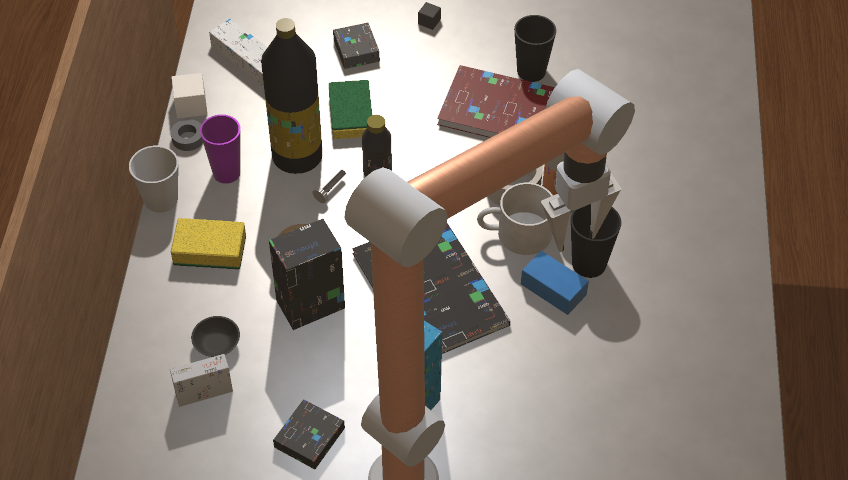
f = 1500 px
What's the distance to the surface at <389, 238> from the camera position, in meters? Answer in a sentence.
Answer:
Along the camera's viewing axis, the surface at <389, 238> is 1.64 m out.
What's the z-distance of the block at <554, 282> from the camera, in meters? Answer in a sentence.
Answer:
As far as I can tell, the block at <554, 282> is 2.38 m from the camera.
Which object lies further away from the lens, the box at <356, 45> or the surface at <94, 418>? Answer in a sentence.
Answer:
Of the two, the box at <356, 45> and the surface at <94, 418>, the farther is the box at <356, 45>.
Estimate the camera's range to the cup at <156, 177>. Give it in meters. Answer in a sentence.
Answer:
From the viewpoint of this photo, the cup at <156, 177> is 2.53 m away.
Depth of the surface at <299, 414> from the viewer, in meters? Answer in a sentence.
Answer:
In this image, the depth of the surface at <299, 414> is roughly 2.25 m.
